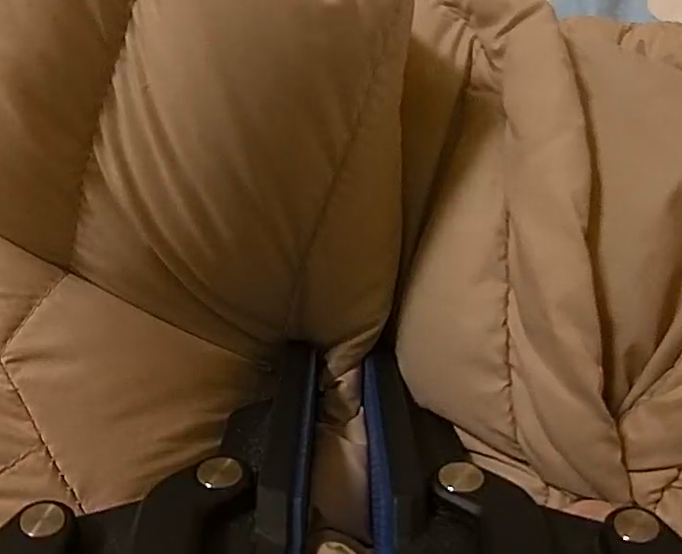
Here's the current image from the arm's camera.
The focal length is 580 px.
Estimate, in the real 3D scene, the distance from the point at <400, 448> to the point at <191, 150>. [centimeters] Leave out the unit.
5.7
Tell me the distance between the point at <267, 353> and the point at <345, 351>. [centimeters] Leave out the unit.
1.5
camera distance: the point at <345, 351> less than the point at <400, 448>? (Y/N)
N
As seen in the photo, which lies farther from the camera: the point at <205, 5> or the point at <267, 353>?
point at <267, 353>
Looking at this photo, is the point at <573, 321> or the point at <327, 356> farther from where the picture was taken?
point at <327, 356>
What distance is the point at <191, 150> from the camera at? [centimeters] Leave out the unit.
8.8
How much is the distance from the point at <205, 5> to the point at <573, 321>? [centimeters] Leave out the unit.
7.5
